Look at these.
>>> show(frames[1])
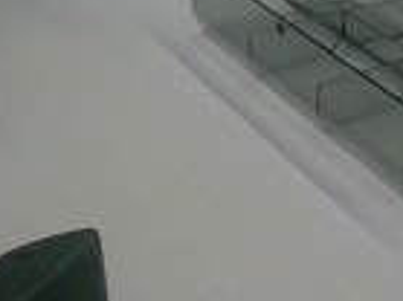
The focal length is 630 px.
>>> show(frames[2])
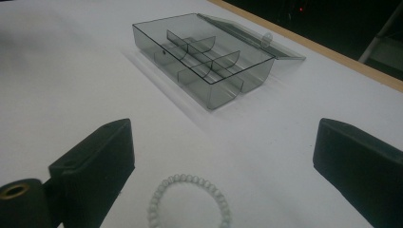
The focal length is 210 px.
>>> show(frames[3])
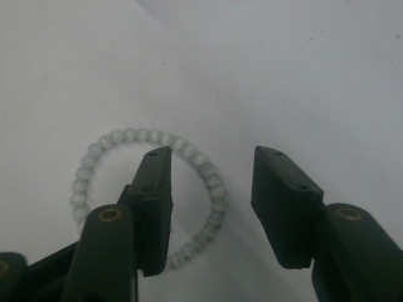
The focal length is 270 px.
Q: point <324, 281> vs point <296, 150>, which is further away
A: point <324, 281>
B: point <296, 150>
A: B
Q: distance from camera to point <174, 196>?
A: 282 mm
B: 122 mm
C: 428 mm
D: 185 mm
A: B
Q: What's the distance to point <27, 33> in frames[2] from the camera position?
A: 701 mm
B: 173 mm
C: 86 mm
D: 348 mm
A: D
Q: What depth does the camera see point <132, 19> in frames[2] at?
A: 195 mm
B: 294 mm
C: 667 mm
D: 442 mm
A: D
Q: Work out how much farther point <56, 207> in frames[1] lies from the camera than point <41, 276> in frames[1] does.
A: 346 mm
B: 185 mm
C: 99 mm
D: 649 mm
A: B
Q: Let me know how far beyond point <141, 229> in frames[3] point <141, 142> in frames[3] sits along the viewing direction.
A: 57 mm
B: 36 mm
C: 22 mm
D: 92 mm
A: A
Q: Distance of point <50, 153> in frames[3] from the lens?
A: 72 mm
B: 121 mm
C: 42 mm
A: B
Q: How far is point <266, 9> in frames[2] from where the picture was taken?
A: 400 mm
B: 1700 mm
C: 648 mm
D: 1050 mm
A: B
